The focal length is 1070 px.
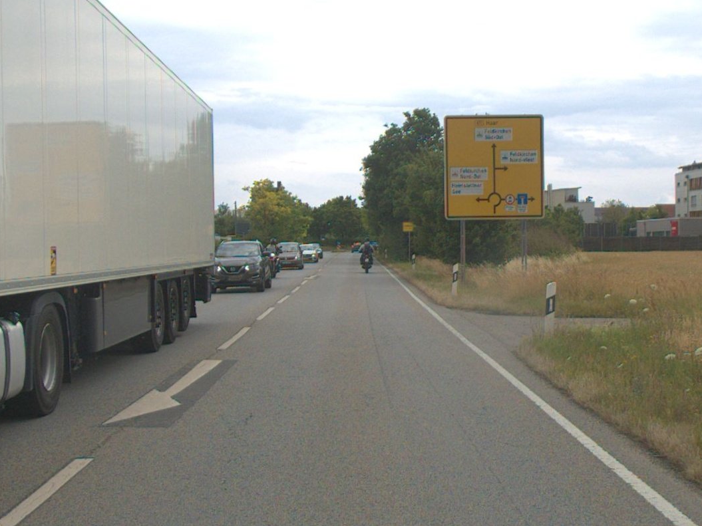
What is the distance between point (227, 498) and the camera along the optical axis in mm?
6486

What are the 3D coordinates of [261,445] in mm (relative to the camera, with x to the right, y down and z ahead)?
(-676, 1318, 8176)

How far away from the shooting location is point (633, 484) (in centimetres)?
682

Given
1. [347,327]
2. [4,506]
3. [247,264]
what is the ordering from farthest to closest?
[247,264] > [347,327] > [4,506]

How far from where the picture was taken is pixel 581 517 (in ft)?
19.7

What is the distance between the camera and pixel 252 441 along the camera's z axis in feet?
27.1

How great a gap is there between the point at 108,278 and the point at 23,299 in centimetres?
196

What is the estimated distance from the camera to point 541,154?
37.6m

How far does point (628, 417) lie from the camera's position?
9148 mm

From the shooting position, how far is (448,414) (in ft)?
31.5

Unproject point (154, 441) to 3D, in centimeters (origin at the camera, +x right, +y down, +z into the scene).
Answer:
(-150, 130, 828)

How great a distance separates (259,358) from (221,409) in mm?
4218

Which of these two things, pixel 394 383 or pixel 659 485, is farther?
pixel 394 383

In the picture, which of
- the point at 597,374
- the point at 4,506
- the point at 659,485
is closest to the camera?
the point at 4,506

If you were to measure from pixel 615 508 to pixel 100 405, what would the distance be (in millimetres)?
5604

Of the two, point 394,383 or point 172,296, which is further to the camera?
point 172,296

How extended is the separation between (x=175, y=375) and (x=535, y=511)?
687 cm

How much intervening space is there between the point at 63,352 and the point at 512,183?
2857 centimetres

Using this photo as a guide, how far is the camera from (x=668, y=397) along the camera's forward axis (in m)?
9.46

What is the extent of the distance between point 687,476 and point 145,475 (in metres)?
3.56

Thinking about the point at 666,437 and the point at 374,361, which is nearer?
the point at 666,437

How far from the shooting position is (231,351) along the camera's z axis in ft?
49.5

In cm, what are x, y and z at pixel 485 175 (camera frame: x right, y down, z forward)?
(474, -292, 3768)
